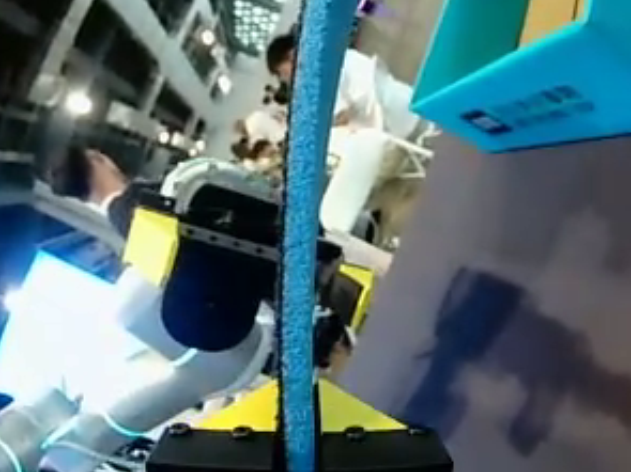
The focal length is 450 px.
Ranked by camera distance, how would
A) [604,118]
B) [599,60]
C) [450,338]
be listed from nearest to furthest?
[599,60], [604,118], [450,338]

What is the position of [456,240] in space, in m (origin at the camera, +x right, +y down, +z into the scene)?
(0.204, 0.007, 0.630)

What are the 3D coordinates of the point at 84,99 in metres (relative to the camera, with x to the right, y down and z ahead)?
(-3.521, -2.068, 6.004)

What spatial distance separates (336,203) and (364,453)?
1.675 metres

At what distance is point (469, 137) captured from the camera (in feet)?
1.909

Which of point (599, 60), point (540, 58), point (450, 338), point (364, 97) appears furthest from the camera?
point (364, 97)

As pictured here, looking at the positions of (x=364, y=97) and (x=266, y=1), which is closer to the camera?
(x=364, y=97)

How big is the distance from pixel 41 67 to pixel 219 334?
633.6 centimetres

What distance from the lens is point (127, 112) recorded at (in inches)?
271.67

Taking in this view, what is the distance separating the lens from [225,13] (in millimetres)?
7203

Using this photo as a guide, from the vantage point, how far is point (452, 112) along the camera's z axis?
1.709 ft

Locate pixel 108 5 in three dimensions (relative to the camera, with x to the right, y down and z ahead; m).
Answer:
(-3.056, -3.395, 5.513)

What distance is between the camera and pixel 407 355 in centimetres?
64.0

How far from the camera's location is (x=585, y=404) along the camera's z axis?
296 mm

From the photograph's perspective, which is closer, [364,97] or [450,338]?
[450,338]

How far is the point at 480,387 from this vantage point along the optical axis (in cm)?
44.3

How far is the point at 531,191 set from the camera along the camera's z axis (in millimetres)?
486

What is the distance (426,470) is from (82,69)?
709.4 cm

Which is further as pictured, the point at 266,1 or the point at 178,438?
the point at 266,1

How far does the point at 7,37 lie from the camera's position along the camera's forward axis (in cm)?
407.0

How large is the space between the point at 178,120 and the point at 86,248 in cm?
266.7

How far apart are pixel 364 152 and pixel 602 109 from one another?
139.8cm

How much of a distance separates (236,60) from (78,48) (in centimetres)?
277.4
